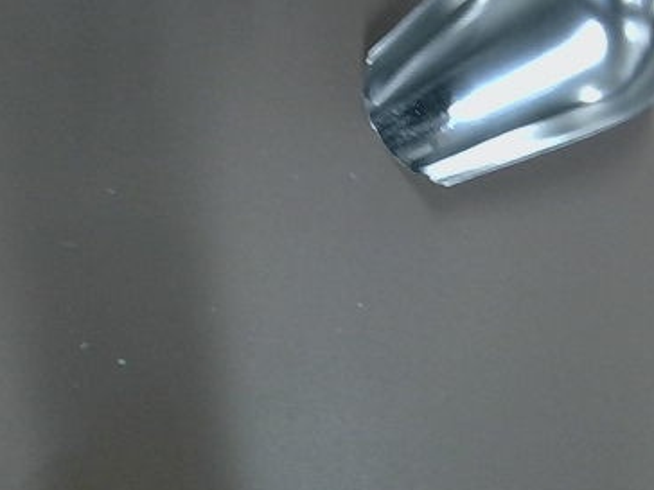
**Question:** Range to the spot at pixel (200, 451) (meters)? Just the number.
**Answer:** 0.412

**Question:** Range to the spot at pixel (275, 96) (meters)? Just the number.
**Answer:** 0.386

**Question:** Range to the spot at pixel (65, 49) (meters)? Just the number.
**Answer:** 0.386

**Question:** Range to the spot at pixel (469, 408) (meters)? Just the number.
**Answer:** 0.408

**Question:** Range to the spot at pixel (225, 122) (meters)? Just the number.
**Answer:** 0.389

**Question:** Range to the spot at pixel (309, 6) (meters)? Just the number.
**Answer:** 0.381

